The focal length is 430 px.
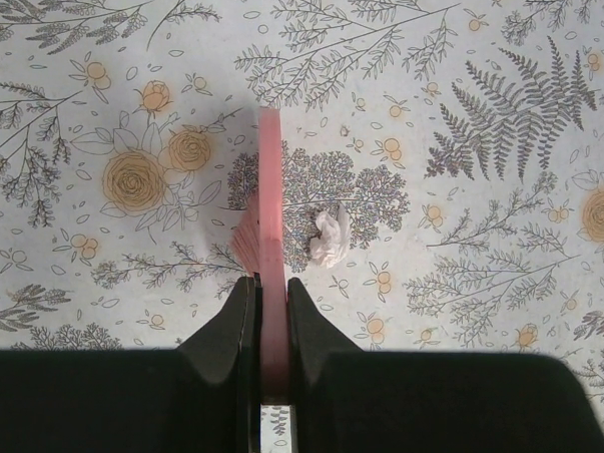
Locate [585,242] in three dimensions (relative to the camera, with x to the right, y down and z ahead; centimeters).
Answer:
(23.2, 1.3, 36.2)

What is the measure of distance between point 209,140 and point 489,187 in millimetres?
212

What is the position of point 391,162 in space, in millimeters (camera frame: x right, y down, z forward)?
(64, -46, 314)

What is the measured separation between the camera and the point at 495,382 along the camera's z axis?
0.109 ft

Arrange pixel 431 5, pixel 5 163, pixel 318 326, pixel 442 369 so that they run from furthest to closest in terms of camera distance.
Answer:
pixel 431 5
pixel 5 163
pixel 318 326
pixel 442 369

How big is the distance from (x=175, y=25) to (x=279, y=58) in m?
0.070

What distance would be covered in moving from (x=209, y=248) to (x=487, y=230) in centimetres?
21.1

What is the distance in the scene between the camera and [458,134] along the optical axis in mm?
325

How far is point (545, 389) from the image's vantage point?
0.033 meters

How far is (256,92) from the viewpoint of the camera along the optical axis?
0.286 metres

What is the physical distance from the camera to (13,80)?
0.250 meters

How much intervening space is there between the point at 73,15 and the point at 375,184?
224 mm

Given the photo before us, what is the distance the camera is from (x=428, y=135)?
31.9cm

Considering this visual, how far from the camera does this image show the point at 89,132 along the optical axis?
263 mm

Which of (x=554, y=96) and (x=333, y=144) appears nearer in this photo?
(x=333, y=144)

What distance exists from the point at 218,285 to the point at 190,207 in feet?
0.183

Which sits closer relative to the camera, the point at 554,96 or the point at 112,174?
the point at 112,174

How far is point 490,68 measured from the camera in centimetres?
32.6

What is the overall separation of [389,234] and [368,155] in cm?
5.9

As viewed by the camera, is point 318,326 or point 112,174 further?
point 112,174

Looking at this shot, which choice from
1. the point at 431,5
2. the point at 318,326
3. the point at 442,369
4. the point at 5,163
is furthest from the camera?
the point at 431,5

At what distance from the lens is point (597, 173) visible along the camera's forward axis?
358 mm

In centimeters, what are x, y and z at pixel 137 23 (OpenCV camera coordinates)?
(-10.3, -12.7, 26.4)
